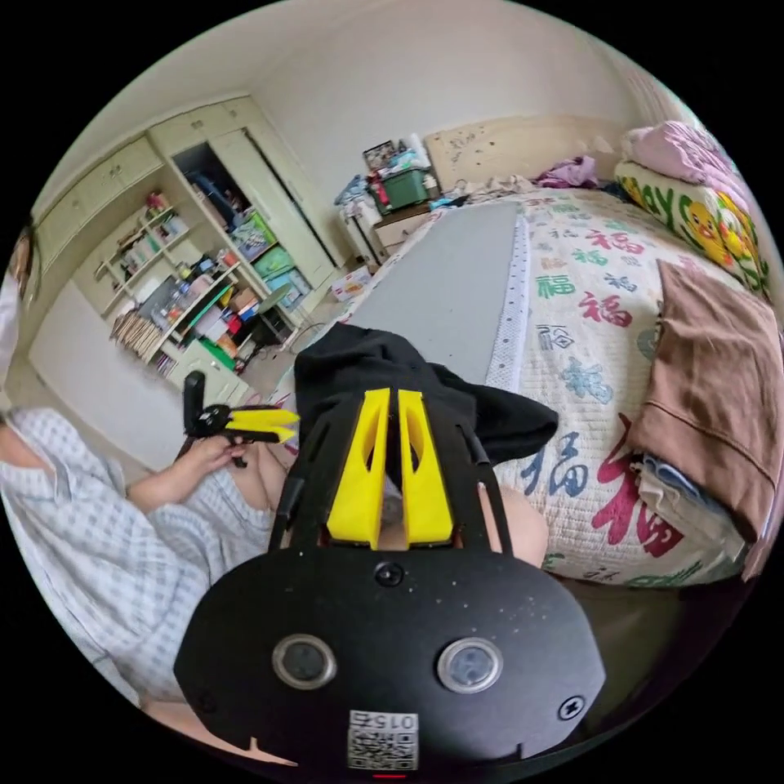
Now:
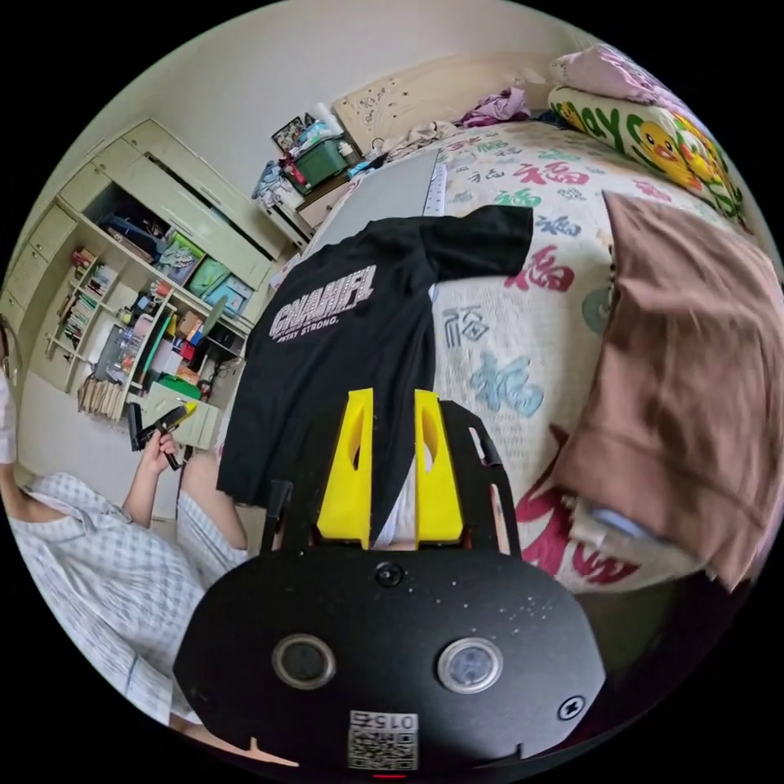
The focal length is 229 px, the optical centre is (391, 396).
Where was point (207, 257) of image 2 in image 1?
[278, 245]
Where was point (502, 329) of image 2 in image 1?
[583, 344]
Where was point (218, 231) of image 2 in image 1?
[293, 224]
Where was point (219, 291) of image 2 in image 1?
[281, 279]
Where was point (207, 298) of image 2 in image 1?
[269, 282]
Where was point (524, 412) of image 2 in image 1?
[602, 400]
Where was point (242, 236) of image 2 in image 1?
[314, 236]
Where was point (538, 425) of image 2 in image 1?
[611, 410]
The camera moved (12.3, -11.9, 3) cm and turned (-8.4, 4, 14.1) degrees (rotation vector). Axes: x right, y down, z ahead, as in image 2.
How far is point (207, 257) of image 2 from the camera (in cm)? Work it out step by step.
In image 1: (278, 245)
Lens distortion: too large to triangulate
Depth by eye ≈ 156.7 cm
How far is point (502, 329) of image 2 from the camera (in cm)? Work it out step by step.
In image 1: (583, 344)
Lens distortion: too large to triangulate
Depth by eye ≈ 27.4 cm
